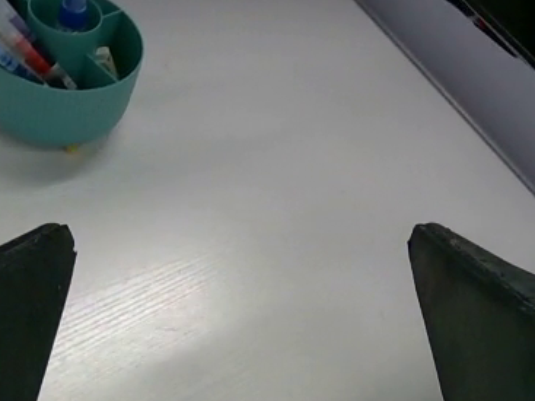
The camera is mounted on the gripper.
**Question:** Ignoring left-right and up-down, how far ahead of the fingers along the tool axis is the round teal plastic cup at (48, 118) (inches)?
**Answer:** 10.2 inches

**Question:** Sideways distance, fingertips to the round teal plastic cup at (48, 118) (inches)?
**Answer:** 6.9 inches left

